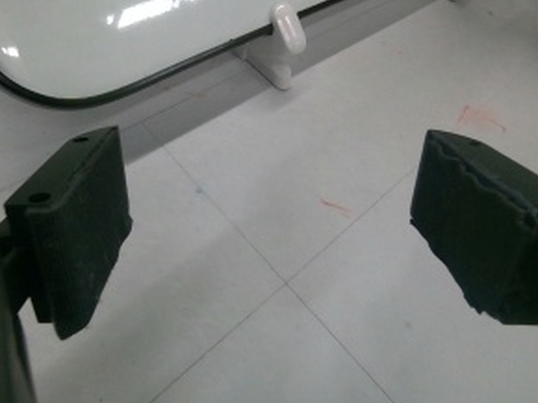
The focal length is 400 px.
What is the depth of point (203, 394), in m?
0.123
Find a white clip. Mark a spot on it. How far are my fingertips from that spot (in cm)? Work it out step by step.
Where the fingertips would meet: at (264, 174), depth ~ 10.8 cm
White clip: at (269, 52), depth ~ 19.0 cm
Ahead = object depth - fingertip depth = 19.0 - 10.8 = 8.2 cm
Right of the fingertips ~ 0.6 cm
Down from the fingertips ~ -6.1 cm
Straight-line distance = sqrt(ahead**2 + right**2 + down**2) = sqrt(8.2**2 + 0.6**2 + (-6.1)**2) = 10.2 cm
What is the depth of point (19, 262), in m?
0.073
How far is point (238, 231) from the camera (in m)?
0.156
